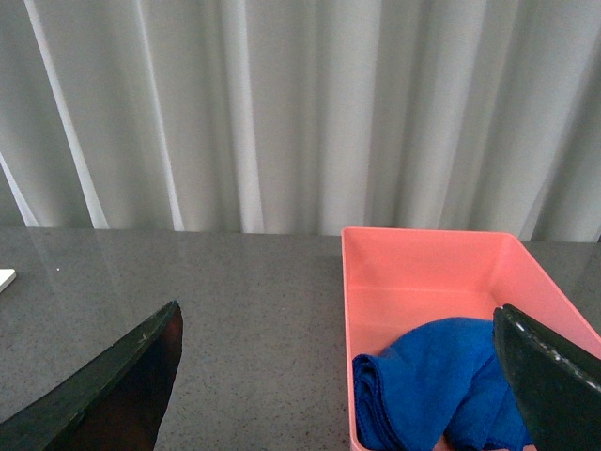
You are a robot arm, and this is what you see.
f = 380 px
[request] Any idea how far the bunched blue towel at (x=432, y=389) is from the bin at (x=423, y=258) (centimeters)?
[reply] I get 23 centimeters.
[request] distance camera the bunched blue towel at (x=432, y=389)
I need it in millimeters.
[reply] Estimated at 374 millimeters.
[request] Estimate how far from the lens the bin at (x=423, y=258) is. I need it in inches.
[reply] I'd estimate 22 inches.
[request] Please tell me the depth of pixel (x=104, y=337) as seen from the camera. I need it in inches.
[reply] About 20 inches.
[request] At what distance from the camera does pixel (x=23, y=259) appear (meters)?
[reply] Roughly 0.67 meters.
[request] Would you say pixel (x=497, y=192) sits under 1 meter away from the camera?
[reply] Yes
